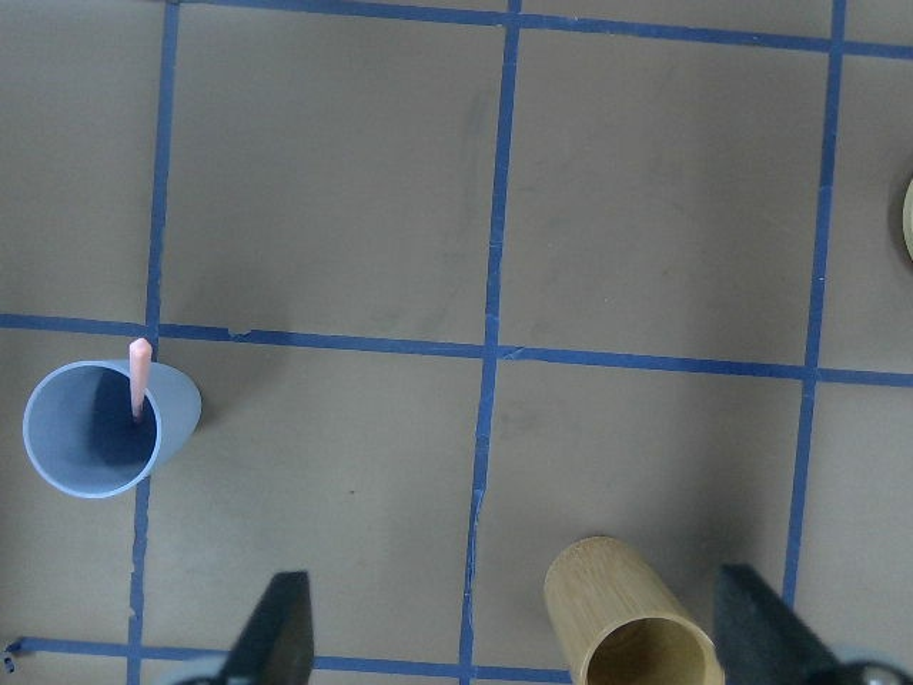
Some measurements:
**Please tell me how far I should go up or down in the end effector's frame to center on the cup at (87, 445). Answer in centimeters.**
down: 4 cm

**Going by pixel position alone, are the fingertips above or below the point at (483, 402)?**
below

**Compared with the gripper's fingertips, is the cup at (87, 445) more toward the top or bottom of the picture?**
top

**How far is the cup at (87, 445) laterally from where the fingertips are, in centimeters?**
left: 25 cm

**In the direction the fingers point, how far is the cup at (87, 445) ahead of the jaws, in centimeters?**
approx. 26 cm

